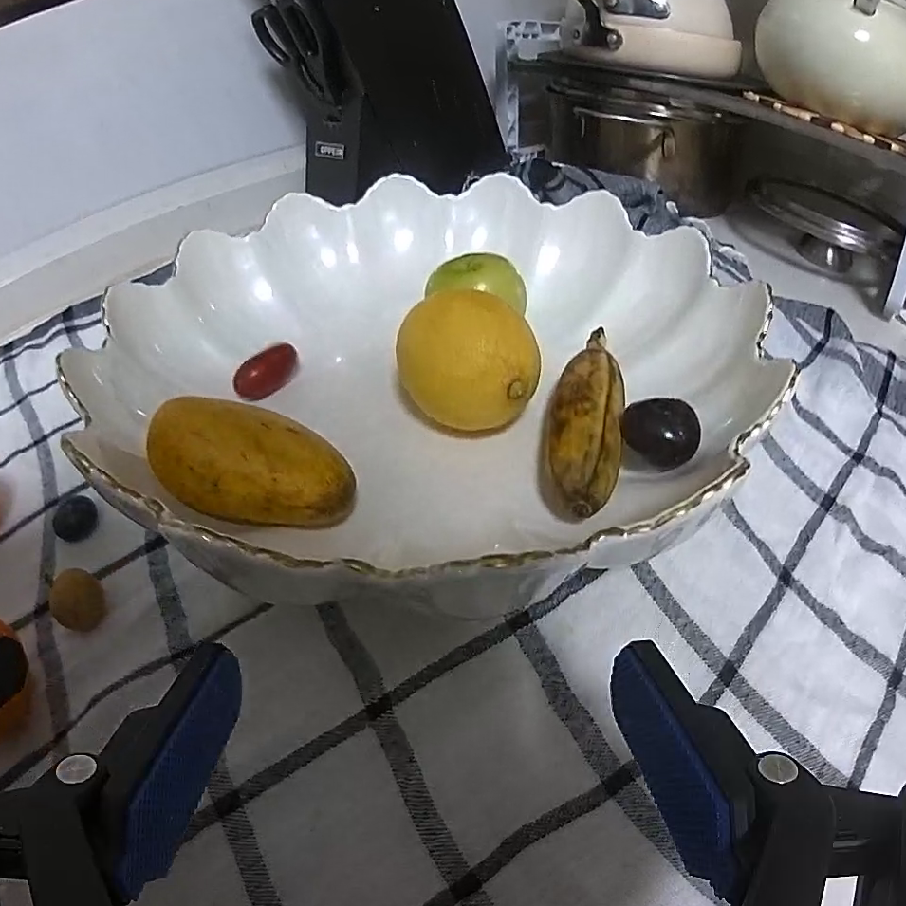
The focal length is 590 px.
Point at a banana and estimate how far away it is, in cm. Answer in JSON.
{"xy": [582, 434], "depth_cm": 19.6}
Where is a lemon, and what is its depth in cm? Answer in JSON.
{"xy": [466, 353], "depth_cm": 21.1}
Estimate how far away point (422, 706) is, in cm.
16.7
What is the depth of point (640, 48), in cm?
35.8
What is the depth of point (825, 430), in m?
0.241
